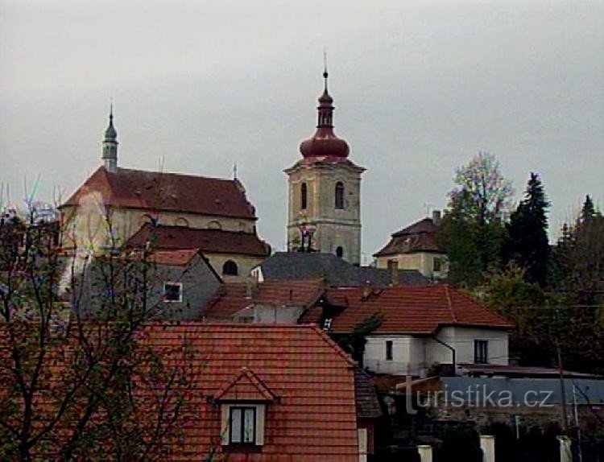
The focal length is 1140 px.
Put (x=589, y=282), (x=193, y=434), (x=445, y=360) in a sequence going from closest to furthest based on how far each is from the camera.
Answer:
1. (x=193, y=434)
2. (x=445, y=360)
3. (x=589, y=282)

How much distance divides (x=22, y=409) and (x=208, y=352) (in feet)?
31.5

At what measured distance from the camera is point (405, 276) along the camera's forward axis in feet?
254

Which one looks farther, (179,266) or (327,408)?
(179,266)

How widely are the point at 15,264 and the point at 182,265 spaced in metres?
38.9

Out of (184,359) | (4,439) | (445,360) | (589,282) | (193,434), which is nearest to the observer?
(4,439)

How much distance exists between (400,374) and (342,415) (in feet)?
76.0

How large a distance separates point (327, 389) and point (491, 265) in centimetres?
4673

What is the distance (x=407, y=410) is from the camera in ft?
116

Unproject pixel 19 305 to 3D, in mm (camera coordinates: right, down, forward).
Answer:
(-2527, 667, 10227)

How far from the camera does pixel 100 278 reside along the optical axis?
12.4 m

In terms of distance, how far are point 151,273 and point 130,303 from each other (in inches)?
46.3

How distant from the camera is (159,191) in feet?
44.8

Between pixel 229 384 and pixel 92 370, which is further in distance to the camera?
pixel 229 384

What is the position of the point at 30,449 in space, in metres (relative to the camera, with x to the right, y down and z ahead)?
(-2.26, 1.82, 9.52)

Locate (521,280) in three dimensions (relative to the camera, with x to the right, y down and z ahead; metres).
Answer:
(10.04, 2.27, 52.28)

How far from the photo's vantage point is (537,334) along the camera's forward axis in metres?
47.2

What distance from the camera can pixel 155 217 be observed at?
572 inches

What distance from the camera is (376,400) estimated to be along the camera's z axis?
2778 centimetres

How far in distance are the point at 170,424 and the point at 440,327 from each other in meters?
32.5

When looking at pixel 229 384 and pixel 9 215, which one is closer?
pixel 9 215

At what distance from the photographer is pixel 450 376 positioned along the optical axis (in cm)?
3884

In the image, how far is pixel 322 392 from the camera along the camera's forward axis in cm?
1930
